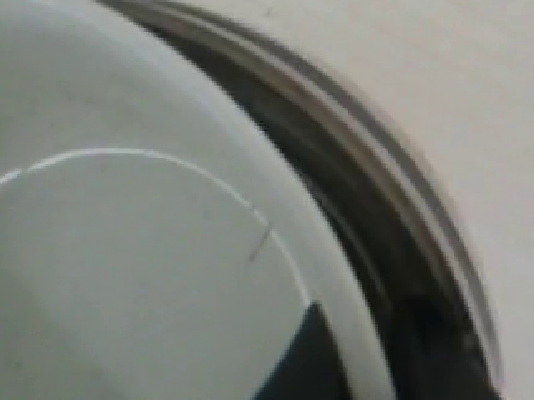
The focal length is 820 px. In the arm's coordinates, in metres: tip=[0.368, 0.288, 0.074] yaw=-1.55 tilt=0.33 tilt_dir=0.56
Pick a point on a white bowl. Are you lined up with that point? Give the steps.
White bowl: at (45, 326)
Where the gripper would land: (418, 253)
Error right in the picture ~ -0.067 m
Error up in the picture ~ -0.008 m
Picture right, in the arm's axes = (cos(yaw), sin(yaw)) = (cos(-1.55), sin(-1.55)) = (0.021, -1.000)
Picture up, in the arm's axes = (-sin(yaw), cos(yaw)) = (1.000, 0.021)
Move = error right * picture right + error up * picture up = -0.067 * (0.021, -1.000) + (-0.008) * (1.000, 0.021) = (-0.009, 0.067) m
Target = tip + move = (0.368, 0.288) + (-0.009, 0.067) = (0.359, 0.355) m
Distance to move = sqrt((-0.009)**2 + 0.067**2) = 0.068 m
Lined up (within 0.02 m)? 0.068 >= 0.02, so no
